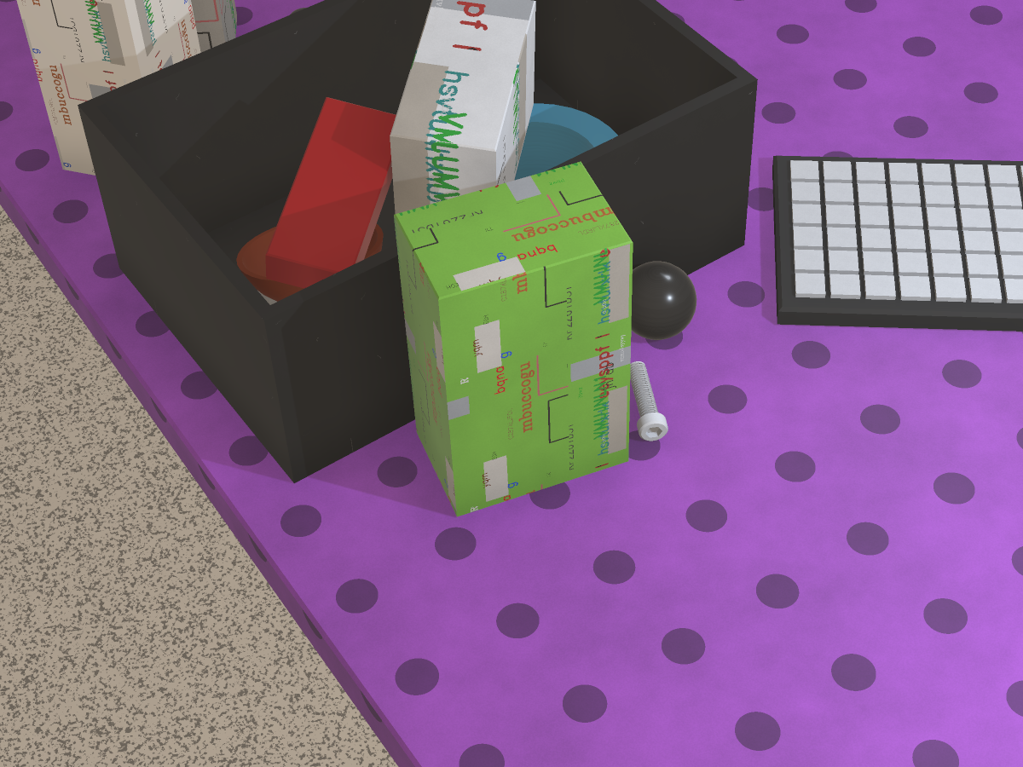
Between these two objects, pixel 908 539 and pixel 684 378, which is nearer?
pixel 908 539

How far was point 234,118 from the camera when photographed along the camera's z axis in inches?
41.82

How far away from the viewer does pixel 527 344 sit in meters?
0.89

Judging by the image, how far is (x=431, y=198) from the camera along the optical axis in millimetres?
992

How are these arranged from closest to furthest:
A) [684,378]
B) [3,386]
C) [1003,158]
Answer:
[684,378] → [1003,158] → [3,386]

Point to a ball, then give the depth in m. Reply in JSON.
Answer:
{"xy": [661, 300], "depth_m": 1.006}

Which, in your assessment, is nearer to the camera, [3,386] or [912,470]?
[912,470]

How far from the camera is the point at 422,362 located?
0.92 metres

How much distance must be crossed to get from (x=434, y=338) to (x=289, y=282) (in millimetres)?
123

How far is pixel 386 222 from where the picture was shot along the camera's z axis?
1104 mm

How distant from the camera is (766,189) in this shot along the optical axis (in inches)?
44.00

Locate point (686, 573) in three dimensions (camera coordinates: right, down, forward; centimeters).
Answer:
(8.6, 9.4, 92.9)

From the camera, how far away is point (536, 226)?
87.2 cm

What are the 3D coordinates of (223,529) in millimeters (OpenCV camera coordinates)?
(-283, 144, 1855)

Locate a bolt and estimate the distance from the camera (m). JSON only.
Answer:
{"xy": [646, 405], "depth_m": 0.989}

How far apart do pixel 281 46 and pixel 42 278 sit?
1130mm

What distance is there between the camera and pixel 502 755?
2.831 ft

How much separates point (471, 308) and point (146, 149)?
0.28 meters

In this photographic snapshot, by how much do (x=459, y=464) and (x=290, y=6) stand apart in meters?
0.46
